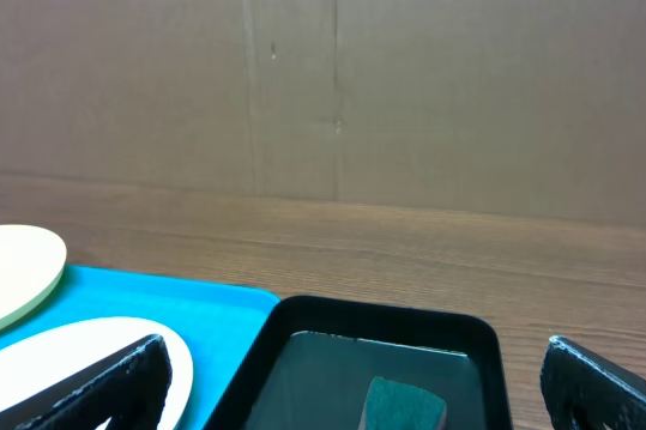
What is the full left/right, up/down, forward/back move of the jaws toward the white plate at pixel (38, 361)? Report lengths in metres. Use signs: + is right and up and forward.
(-0.265, -0.175, 0.169)
Which way and how far, horizontally and vertically, to line the fingers up with the dark green scouring sponge? Report lengths in metres. Count right and up as positive.
(0.033, -0.156)
how far is the hand from the blue plate at pixel (215, 313) at the finger tips
Report lengths in metres.
0.333
How far in front of the end effector tip, along its axis, is the dark green scouring sponge? Report lengths in metres.
0.112
